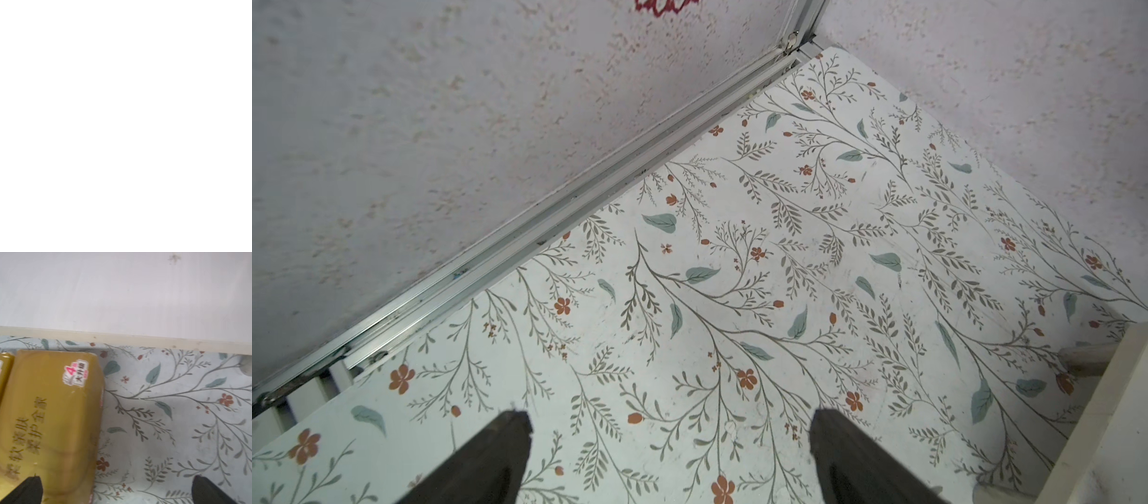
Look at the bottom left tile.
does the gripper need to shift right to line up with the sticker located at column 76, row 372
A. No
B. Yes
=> A
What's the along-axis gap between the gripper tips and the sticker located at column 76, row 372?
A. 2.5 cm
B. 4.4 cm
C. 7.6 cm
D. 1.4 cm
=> C
